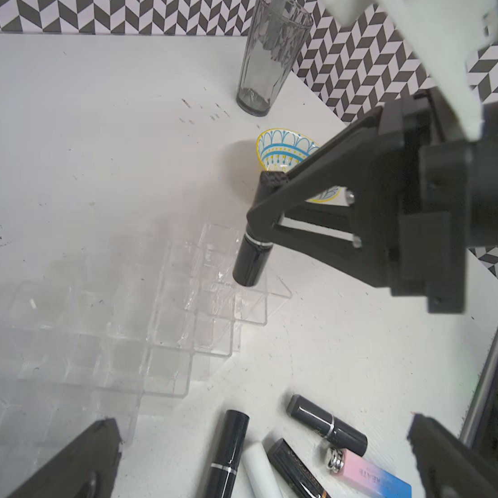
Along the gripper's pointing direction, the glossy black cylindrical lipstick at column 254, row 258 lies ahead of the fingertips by 11.4 cm.
